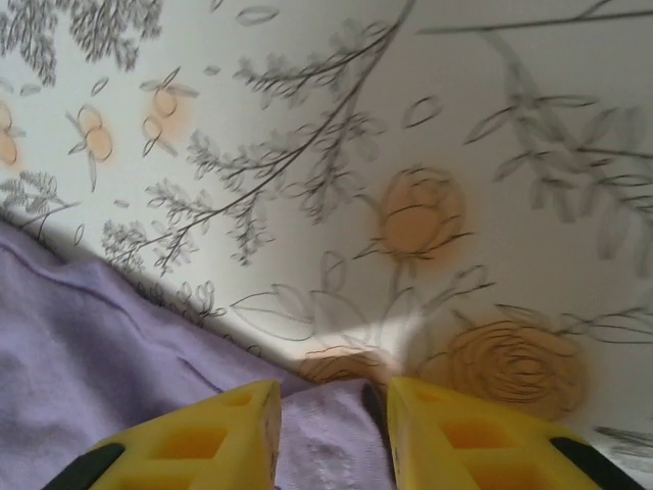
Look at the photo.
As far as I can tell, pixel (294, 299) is 102 millimetres from the camera.
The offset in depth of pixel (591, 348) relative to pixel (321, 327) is -26 millimetres.
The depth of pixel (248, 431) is 67 millimetres.
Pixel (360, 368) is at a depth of 101 millimetres.
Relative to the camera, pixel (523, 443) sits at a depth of 62 millimetres.
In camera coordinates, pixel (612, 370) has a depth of 75 millimetres.
